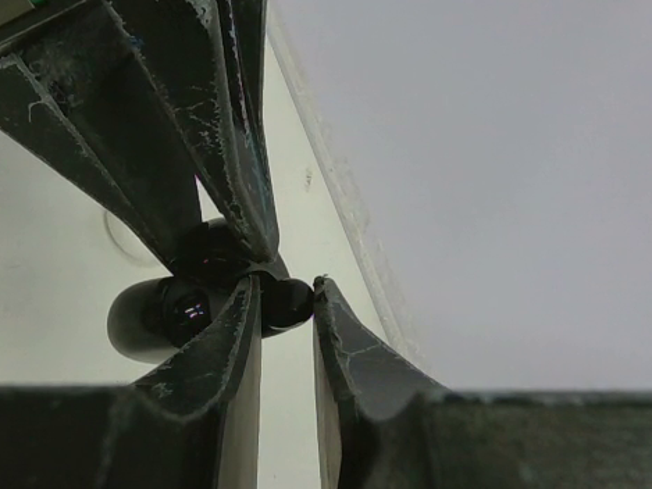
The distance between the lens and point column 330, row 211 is 22.6in.
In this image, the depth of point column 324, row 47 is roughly 22.5in.
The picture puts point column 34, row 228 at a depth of 10.9in.
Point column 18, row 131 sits 5.0in from the camera.
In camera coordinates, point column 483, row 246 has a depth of 20.9in.
